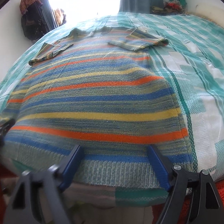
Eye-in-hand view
I need the depth offset of the chest @ (139, 41) relative to the surface at (75, 84), please.
87mm
I need the depth offset of the surface at (28, 91) relative to the surface at (56, 115), please.
44mm
Depth estimate for the surface at (28, 163), please.
96mm
Could you estimate how far the surface at (199, 144) is from the camera?
91mm
Depth reading at the surface at (102, 204)?
89mm
